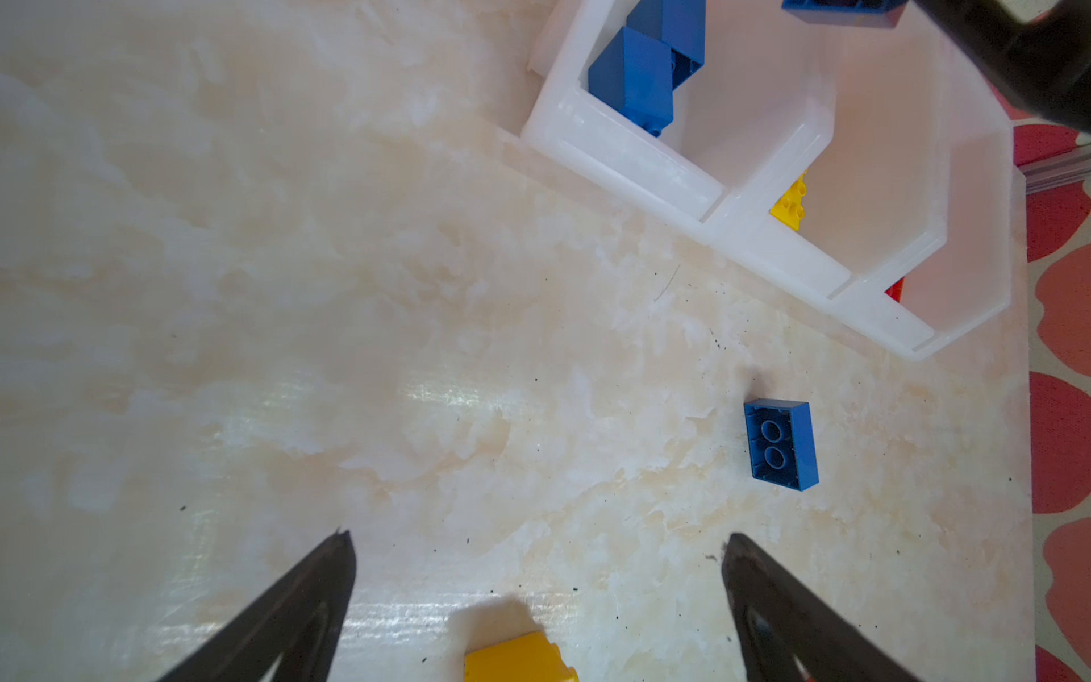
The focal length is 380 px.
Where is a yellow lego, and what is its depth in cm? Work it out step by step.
Location: (524, 659)
Opposite edges: (465, 656), (560, 656)
Apparent size = 560 - 465 = 95 px
Actual size ≈ 4.3 cm
Depth = focal length × actual size / apparent size = 380 × 4.3 / 95 = 17.2 cm
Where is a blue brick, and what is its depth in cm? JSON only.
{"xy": [676, 29], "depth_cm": 20.5}
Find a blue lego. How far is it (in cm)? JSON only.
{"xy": [778, 420], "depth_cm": 24.3}
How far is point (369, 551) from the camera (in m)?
0.156
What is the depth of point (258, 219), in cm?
14.7
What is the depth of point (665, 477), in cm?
22.6
